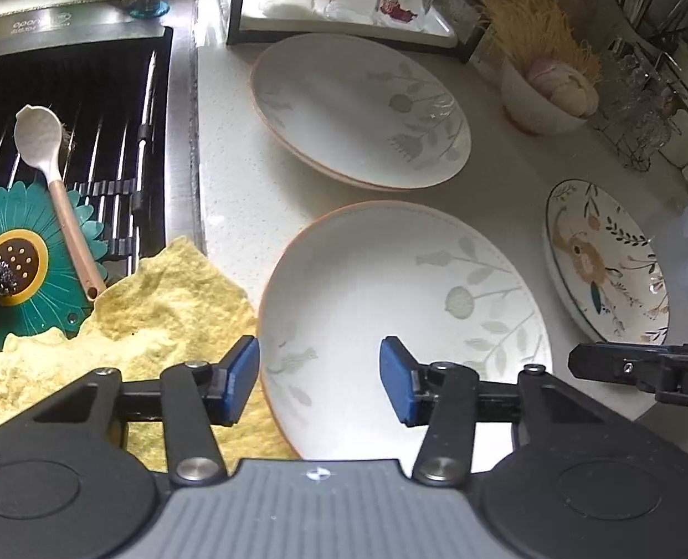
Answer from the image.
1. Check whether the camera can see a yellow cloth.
Yes
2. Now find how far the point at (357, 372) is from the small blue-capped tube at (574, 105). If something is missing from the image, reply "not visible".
not visible
